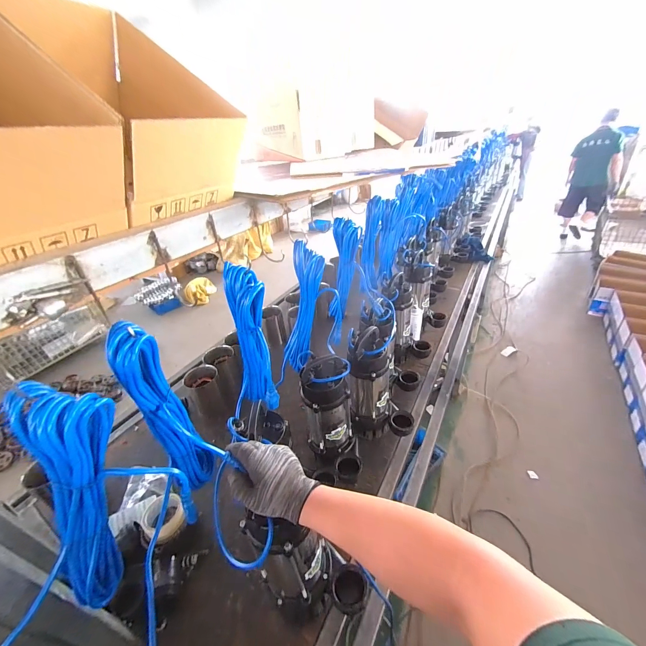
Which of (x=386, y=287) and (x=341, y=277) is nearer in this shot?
(x=341, y=277)

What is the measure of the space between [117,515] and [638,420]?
272.3 cm

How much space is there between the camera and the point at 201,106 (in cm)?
62.1

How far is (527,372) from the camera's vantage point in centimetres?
231.1

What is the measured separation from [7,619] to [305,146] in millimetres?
1177

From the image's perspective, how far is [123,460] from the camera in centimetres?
103.1

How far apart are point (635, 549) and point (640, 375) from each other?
1.073 m

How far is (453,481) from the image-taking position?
1.627m

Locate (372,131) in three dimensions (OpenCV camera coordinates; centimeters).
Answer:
(19.0, -72.7, 112.6)

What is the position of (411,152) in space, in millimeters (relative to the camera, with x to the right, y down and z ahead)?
(411, -794, 1379)

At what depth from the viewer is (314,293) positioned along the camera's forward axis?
766 millimetres

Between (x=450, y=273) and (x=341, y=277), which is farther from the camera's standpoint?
(x=450, y=273)

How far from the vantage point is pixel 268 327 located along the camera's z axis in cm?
144.2

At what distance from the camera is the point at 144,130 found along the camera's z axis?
0.368 metres

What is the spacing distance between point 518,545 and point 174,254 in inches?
72.10

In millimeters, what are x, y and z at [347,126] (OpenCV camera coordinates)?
(85, -674, 1016)

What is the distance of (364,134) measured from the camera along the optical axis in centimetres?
109.5

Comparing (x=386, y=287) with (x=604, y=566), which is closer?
(x=386, y=287)

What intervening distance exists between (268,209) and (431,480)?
160.7cm

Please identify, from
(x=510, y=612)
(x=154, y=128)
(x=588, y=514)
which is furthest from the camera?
(x=588, y=514)

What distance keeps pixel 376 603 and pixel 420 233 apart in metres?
1.403

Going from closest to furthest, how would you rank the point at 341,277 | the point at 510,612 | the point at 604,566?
the point at 510,612 < the point at 341,277 < the point at 604,566

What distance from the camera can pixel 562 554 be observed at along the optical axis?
1.525m
